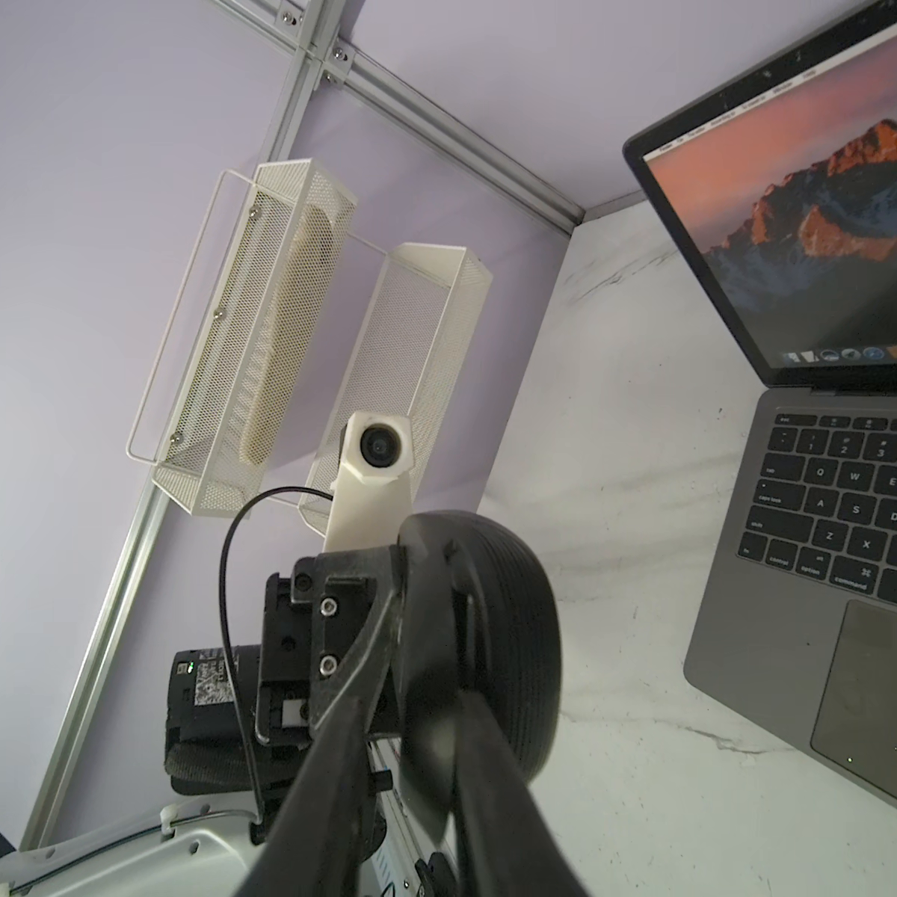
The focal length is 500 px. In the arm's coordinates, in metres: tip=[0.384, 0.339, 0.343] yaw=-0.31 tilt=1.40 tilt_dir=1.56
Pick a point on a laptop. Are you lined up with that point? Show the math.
Laptop: pixel (888, 194)
Going straight down, the gripper lands at: (411, 726)
Error right in the picture ≈ 0.123 m
Error up in the picture ≈ 0.214 m
Picture right, in the arm's axes = (cos(yaw), sin(yaw)) = (cos(-0.31), sin(-0.31)) = (0.952, -0.305)
Picture up, in the arm's axes = (-sin(yaw), cos(yaw)) = (0.305, 0.952)
Move = error right × picture right + error up × picture up = 0.123 × (0.952, -0.305) + 0.214 × (0.305, 0.952) = (0.182, 0.166) m
Goal = tip + move = (0.384, 0.339) + (0.182, 0.166) = (0.566, 0.505) m
Distance to move = √(0.182² + 0.166²) = 0.246 m
Lined up (within 0.02 m)? 0.246 ≥ 0.02, so no
